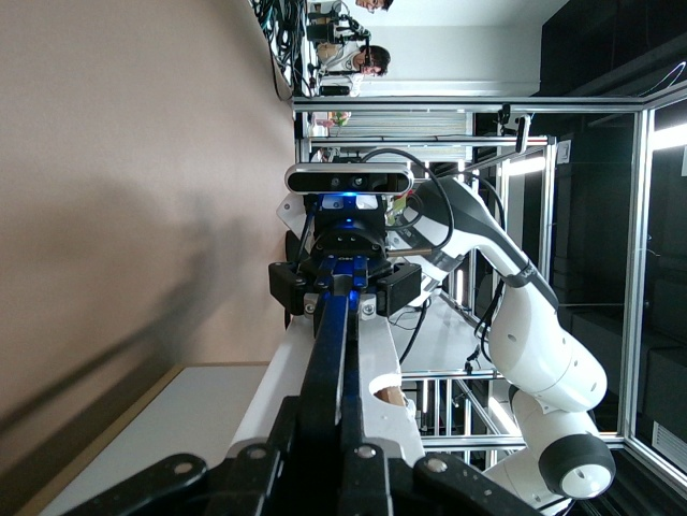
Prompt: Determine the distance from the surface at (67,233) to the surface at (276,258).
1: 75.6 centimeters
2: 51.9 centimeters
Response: 1: 75.6 centimeters

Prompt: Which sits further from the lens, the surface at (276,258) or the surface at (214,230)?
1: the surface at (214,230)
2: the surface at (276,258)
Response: 2: the surface at (276,258)

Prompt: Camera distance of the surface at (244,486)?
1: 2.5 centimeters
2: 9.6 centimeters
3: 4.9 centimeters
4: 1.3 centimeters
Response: 2: 9.6 centimeters

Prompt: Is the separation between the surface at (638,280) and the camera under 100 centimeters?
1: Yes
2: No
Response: 2: No

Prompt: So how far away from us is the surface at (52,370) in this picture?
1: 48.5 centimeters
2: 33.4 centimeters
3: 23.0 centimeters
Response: 3: 23.0 centimeters

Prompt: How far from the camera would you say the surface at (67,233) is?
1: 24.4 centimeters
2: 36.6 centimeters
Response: 1: 24.4 centimeters

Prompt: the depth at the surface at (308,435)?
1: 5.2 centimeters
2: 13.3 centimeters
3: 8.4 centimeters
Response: 2: 13.3 centimeters

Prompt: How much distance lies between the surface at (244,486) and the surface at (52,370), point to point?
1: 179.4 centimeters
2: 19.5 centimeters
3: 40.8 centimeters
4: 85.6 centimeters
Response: 2: 19.5 centimeters

